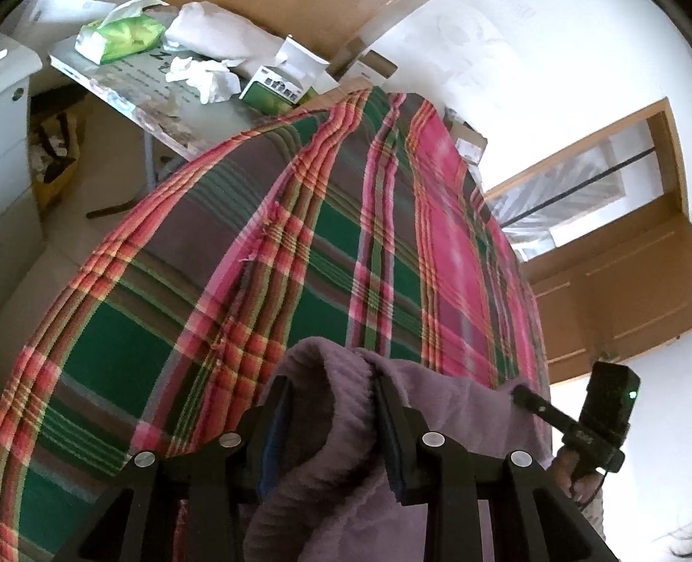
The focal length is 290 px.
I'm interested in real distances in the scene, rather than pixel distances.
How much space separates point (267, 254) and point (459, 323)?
0.216m

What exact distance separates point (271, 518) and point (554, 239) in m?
2.365

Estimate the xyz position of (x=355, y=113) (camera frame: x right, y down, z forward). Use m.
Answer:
(0.011, -0.180, 0.278)

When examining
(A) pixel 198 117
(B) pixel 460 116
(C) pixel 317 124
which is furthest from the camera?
(B) pixel 460 116

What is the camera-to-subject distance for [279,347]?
0.136 metres

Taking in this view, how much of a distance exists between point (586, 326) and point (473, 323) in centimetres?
155.7

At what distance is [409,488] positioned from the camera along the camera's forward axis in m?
0.060

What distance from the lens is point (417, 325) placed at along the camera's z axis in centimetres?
22.7

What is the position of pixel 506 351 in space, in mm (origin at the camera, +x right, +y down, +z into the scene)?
(233, 97, 370)

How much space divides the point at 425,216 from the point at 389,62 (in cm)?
116.9

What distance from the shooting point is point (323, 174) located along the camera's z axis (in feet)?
0.722

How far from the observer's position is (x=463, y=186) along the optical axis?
533 millimetres

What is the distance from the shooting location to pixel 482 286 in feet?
1.269

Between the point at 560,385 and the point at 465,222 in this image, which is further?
the point at 560,385

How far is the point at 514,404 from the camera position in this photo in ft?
0.777

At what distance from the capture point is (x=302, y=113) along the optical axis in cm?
22.8

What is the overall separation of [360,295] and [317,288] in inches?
1.43

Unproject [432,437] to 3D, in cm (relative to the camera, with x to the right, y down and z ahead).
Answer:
(2.6, 4.5, 7.4)

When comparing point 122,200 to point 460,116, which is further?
point 460,116

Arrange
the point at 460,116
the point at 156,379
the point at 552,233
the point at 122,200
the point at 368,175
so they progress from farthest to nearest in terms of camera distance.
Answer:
1. the point at 552,233
2. the point at 460,116
3. the point at 122,200
4. the point at 368,175
5. the point at 156,379

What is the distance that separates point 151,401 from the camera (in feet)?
0.282

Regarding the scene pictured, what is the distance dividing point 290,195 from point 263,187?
0.072 feet

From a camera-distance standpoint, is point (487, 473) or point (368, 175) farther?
point (368, 175)
